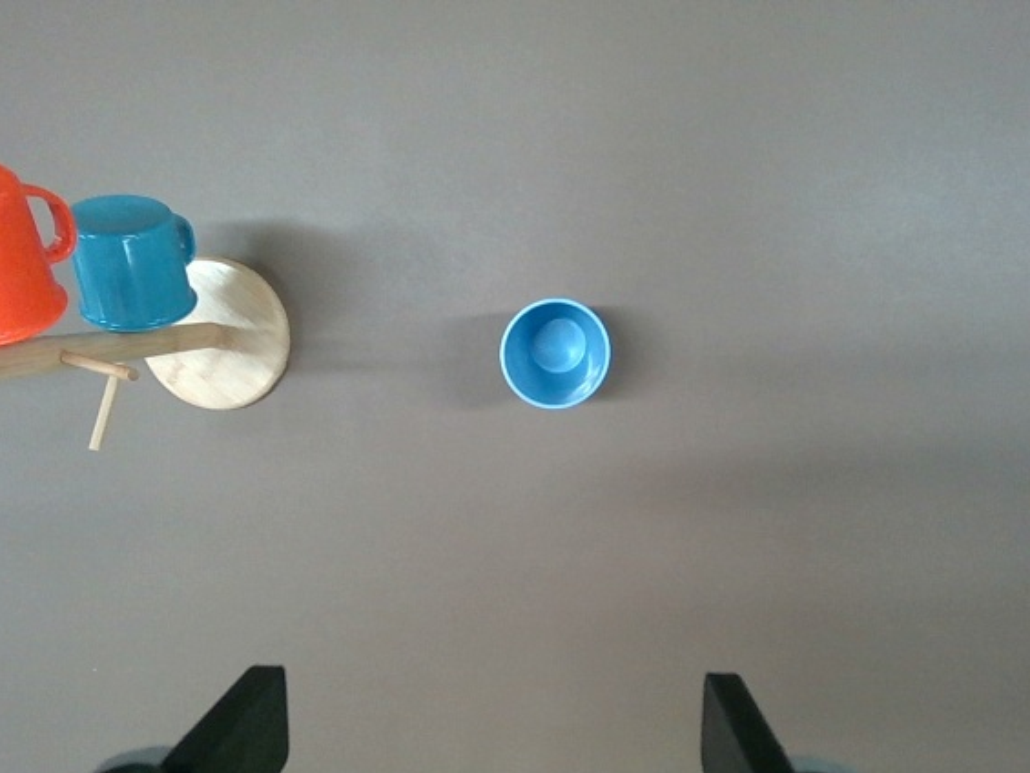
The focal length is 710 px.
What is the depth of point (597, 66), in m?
0.561
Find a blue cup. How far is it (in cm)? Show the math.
Position in the image: (137, 247)
Edge pixels: (132, 196), (136, 331)
Size in pixels = √((136 - 132)² + (331 - 196)²) = 135 px
Real size ≈ 9.0 cm
Depth = focal length × real size / size in pixels = 710 × 9.0 / 135 = 47.3 cm
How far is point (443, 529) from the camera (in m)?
0.646
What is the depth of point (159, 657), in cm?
68.5
